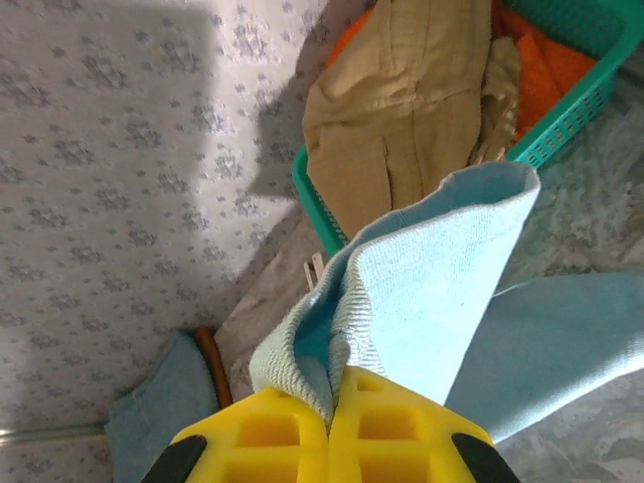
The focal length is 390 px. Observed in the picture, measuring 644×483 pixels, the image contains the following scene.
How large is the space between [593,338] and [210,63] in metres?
0.51

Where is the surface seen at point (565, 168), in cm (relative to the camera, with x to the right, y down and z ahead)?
(25.0, -7.6, 40.2)

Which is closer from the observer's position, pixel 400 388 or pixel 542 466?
pixel 400 388

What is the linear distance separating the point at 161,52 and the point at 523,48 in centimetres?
39.8

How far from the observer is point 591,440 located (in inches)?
13.44

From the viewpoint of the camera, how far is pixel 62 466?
2.847ft

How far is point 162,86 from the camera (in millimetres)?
486

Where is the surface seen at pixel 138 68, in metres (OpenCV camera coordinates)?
(-0.220, -0.206, 0.463)

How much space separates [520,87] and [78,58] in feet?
1.55

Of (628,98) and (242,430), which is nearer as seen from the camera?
(242,430)

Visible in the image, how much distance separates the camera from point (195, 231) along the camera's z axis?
26.16 inches

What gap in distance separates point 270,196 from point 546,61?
43.6 cm

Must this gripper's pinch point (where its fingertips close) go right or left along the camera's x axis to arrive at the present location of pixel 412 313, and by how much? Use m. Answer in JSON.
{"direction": "right", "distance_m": 0.028}

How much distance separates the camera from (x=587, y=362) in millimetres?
332

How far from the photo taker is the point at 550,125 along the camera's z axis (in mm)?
324

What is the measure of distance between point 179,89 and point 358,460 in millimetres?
527

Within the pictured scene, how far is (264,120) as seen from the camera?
0.57 metres

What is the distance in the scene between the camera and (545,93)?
373 mm

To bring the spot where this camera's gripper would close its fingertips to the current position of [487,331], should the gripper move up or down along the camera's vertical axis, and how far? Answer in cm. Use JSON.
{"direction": "down", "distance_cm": 5.5}

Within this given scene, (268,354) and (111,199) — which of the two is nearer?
(268,354)

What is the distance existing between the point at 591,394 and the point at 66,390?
94.8 cm

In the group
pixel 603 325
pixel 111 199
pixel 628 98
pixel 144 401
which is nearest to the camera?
pixel 603 325

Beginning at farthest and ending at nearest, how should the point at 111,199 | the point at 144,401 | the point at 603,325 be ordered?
the point at 144,401
the point at 111,199
the point at 603,325

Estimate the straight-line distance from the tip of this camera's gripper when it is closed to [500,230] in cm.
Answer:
7.6

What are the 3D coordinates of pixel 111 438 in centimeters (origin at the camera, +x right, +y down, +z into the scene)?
(-48.0, 44.4, 87.9)

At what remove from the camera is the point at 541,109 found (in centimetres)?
37.3

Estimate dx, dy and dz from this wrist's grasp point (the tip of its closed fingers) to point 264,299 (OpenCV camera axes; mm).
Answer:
(-113, 73, 648)
